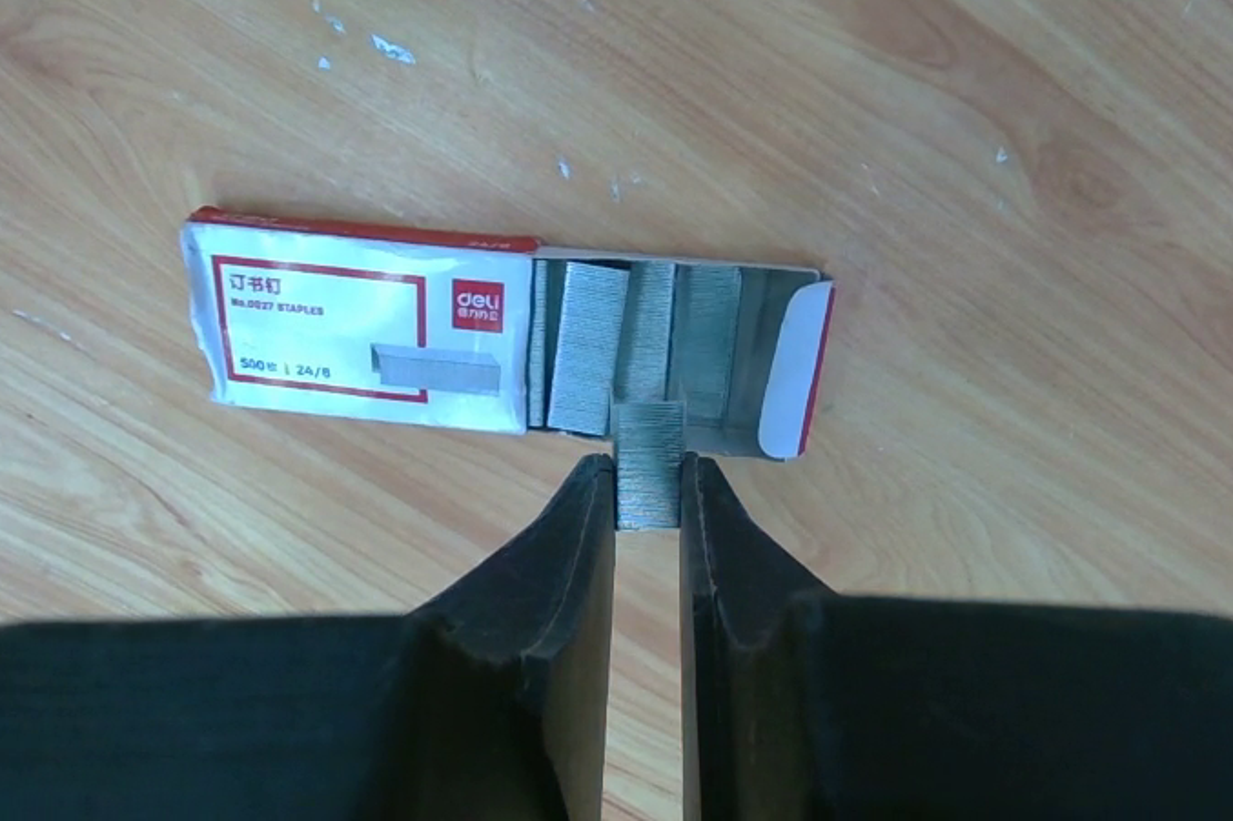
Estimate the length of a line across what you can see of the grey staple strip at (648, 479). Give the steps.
Physical span ~ 2.3 cm
Opposite edges: (648, 403), (648, 528)
Span in pixels = 528 - 403 = 125 px
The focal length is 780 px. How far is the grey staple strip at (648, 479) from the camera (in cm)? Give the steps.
Distance from the camera = focal length * physical span / span in pixels = 780 * 2.3 / 125 = 14.4 cm
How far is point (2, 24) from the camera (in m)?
0.147
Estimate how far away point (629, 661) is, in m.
0.198
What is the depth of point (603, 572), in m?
0.111
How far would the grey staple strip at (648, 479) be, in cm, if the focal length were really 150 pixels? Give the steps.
Distance from the camera = focal length * physical span / span in pixels = 150 * 2.3 / 125 = 2.8 cm
